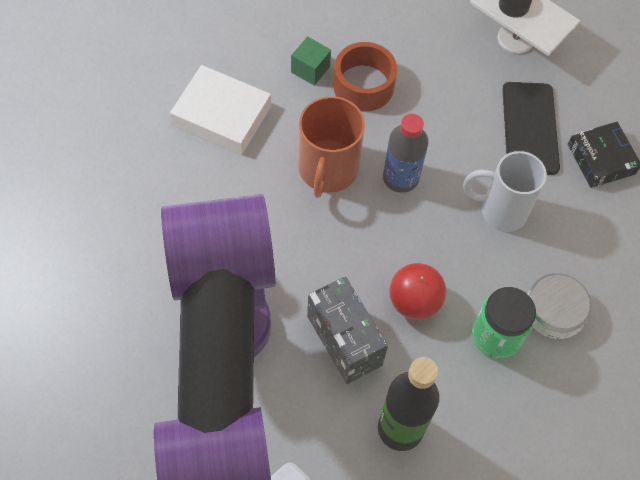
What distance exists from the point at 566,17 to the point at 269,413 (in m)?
0.738

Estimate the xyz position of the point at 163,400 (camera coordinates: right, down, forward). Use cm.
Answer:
(-20.2, 20.7, 126.0)

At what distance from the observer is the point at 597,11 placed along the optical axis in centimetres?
156.4

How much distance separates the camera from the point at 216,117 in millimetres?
1413

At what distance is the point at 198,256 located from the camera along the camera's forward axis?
81.2 cm

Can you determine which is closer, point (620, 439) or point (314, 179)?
point (620, 439)

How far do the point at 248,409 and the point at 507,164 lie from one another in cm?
65.7

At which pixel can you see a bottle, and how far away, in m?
[409, 406], 1.099 m

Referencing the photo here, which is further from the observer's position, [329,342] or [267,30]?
[267,30]

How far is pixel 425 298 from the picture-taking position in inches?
49.81

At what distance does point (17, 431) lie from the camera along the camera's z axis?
123.6 centimetres

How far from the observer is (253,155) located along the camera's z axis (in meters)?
1.426

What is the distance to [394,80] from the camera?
143.9 cm

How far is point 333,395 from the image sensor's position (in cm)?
127.0

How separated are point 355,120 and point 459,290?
0.276 m

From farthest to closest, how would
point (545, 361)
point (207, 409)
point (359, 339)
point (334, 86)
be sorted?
point (334, 86)
point (545, 361)
point (359, 339)
point (207, 409)

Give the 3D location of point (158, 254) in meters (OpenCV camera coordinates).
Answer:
(-0.223, 0.020, 1.351)

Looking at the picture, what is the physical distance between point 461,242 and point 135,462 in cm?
53.2
